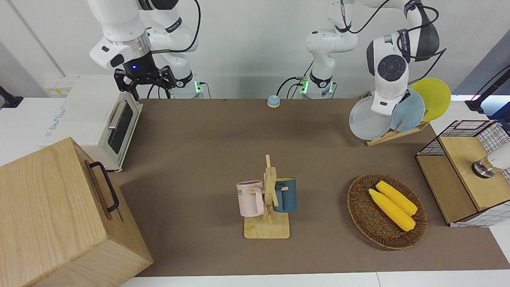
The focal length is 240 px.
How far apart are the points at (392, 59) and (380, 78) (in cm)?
5.6
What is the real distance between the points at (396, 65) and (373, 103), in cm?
17.2
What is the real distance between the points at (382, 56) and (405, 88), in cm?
14.0
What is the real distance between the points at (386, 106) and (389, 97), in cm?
3.1
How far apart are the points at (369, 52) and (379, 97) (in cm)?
15.2
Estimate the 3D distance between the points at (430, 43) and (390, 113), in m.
0.218
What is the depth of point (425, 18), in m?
0.682
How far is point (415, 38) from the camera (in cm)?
67.2
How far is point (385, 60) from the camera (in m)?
0.667
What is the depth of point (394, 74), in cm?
65.9
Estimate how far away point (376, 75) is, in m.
0.697
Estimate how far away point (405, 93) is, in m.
0.875
